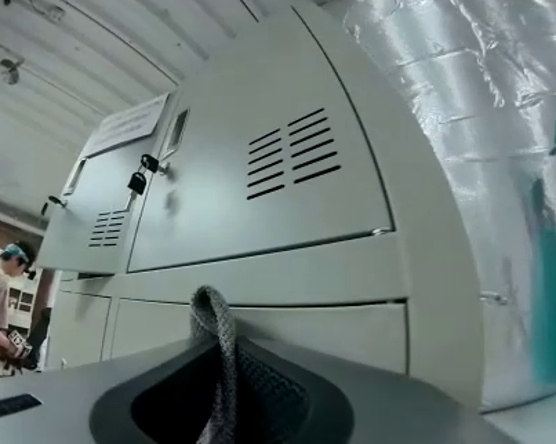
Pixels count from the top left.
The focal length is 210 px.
[INFO] measured depth of the spot at column 209, row 339: 9 cm.
[INFO] distance camera to the spot at column 50, row 288: 248 cm.
[INFO] depth to the grey cloth at column 218, row 395: 9 cm.
